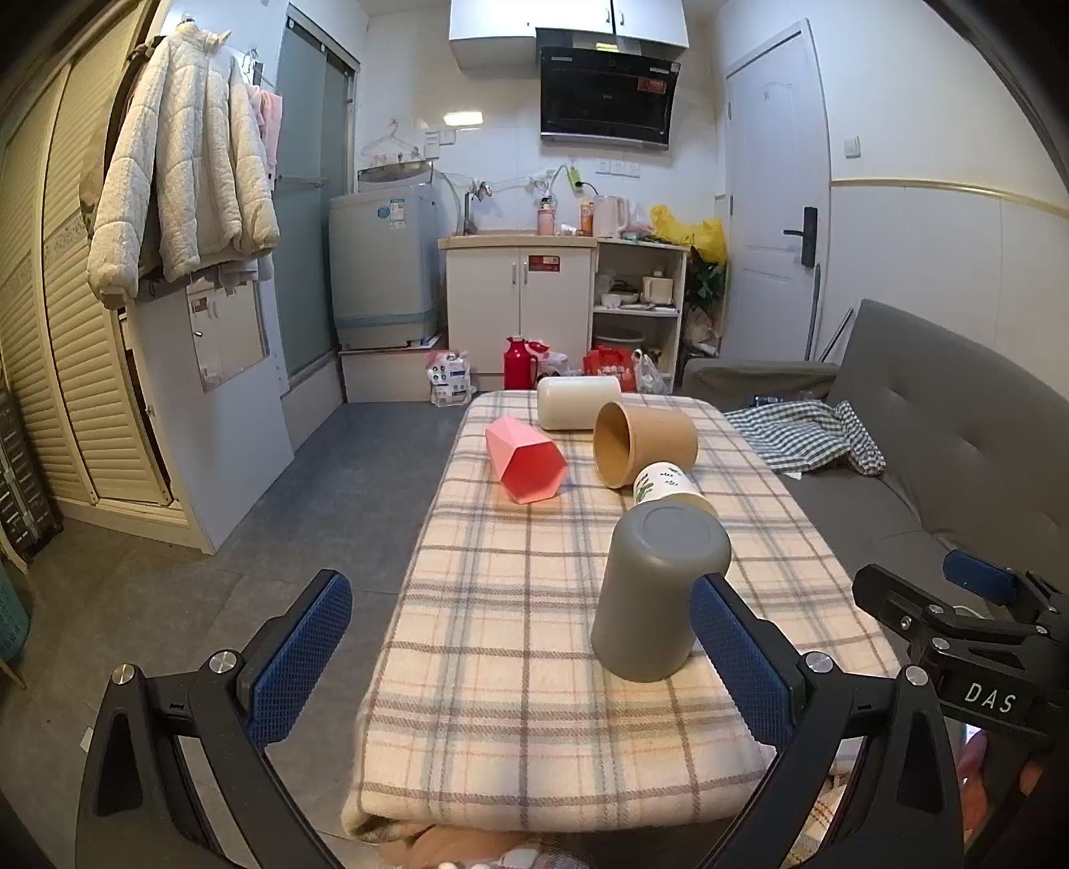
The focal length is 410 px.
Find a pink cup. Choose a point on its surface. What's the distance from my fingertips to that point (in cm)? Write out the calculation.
Where the fingertips would meet: pixel (518, 564), depth: about 13.1 cm
Pink cup: pixel (525, 458), depth: about 38.3 cm
Ahead = object depth - fingertip depth = 38.3 - 13.1 = 25.2 cm
Right of the fingertips: about 0.6 cm
Down from the fingertips: about -3.3 cm
Total distance = sqrt(ahead^2 + right^2 + down^2) = sqrt(25.2^2 + 0.6^2 + (-3.3)^2) = 25.4 cm
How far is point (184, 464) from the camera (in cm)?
88.6
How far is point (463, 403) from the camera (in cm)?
200.1
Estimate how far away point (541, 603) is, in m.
0.29
